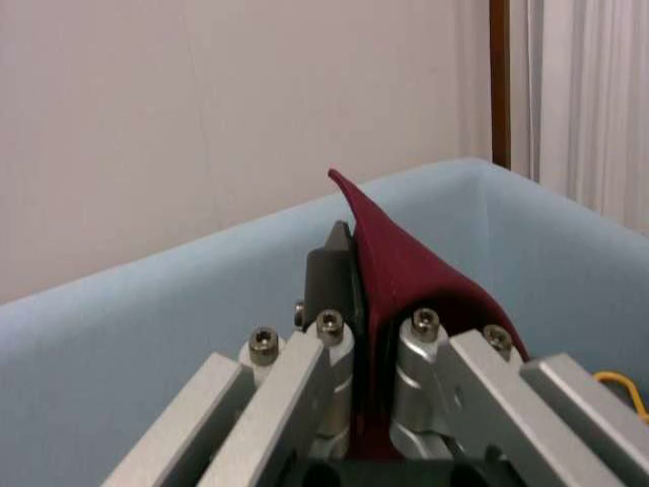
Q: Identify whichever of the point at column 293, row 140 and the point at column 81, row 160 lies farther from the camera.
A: It's the point at column 293, row 140.
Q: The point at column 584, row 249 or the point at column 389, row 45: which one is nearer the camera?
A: Going with the point at column 584, row 249.
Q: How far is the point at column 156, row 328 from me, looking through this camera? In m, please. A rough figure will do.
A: It's about 0.47 meters away.
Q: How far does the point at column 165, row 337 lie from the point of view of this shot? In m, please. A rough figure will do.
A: Its depth is about 0.47 meters.
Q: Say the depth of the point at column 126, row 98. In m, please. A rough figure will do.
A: About 0.53 meters.
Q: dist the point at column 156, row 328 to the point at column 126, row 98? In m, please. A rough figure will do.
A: Looks like 0.29 meters.
